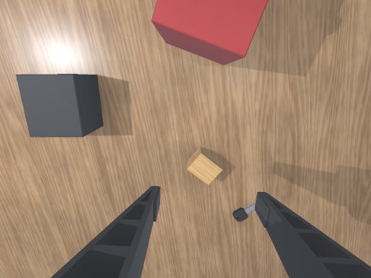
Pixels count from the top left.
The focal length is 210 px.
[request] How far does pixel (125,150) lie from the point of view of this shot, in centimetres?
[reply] 27.3 cm
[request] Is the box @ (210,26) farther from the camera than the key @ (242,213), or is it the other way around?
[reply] the key
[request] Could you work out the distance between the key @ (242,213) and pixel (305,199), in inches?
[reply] 3.5 in
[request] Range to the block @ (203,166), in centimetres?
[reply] 24.9 cm
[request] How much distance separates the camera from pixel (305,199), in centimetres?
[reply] 28.8 cm
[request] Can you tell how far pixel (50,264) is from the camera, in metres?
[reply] 0.329 m
